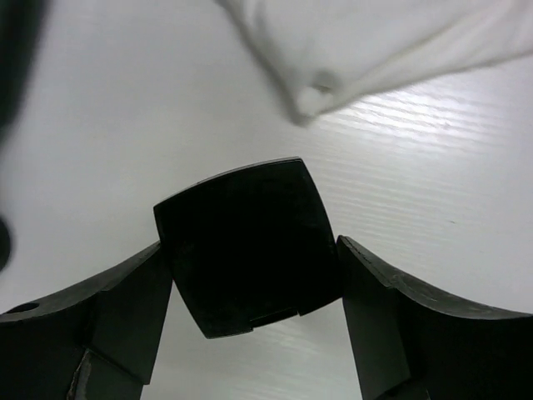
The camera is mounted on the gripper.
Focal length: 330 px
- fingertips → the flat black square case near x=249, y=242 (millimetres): 22
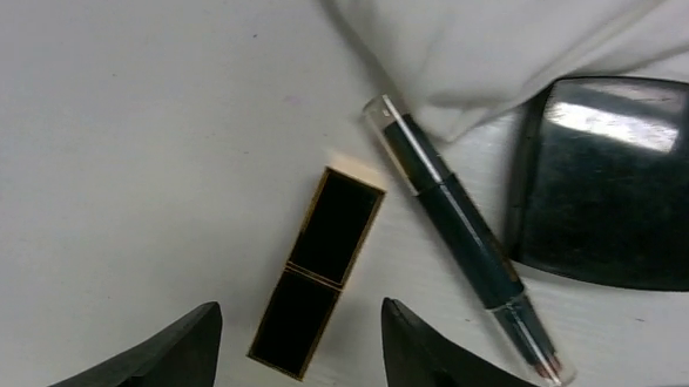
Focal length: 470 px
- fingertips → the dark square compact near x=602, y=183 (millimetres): 105
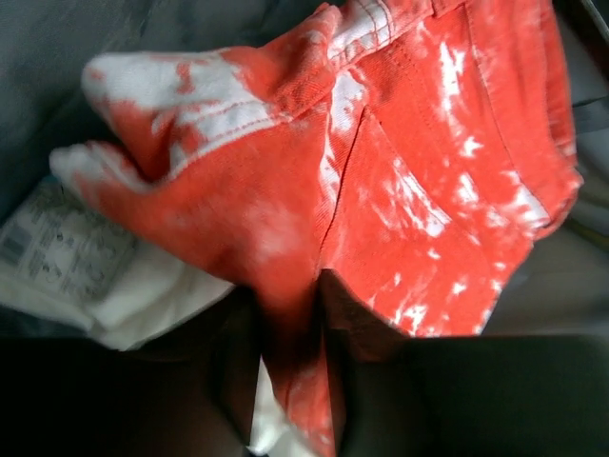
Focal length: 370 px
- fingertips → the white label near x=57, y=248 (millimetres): 85
